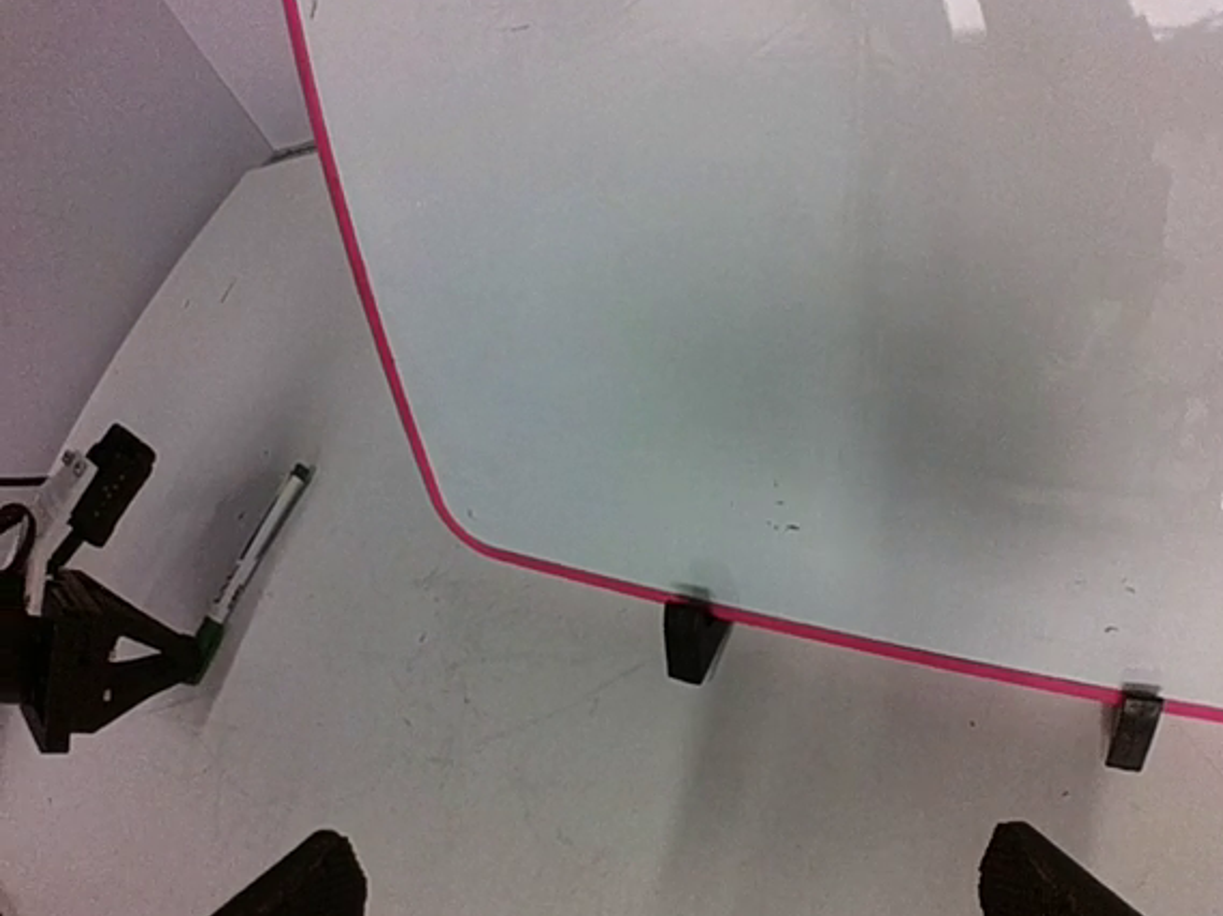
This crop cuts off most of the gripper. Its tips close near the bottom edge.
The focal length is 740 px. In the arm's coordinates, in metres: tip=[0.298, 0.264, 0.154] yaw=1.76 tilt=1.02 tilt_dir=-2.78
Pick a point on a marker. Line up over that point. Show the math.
Marker: pixel (248, 551)
Where the gripper would land: (808, 884)
Gap right in the picture ~ -0.292 m
Gap up in the picture ~ 0.163 m
Picture right, in the arm's axes = (cos(yaw), sin(yaw)) = (cos(1.76), sin(1.76)) = (-0.188, 0.982)
Picture up, in the arm's axes = (-sin(yaw), cos(yaw)) = (-0.982, -0.188)
Move = gap right * picture right + gap up * picture up = -0.292 * (-0.188, 0.982) + 0.163 * (-0.982, -0.188) = (-0.105, -0.317) m
Target = tip + move = (0.298, 0.264) + (-0.105, -0.317) = (0.193, -0.053) m
Distance to move = sqrt((-0.105)**2 + (-0.317)**2) = 0.334 m
Lined up before the move (within 0.02 m)? 0.334 >= 0.02, so no
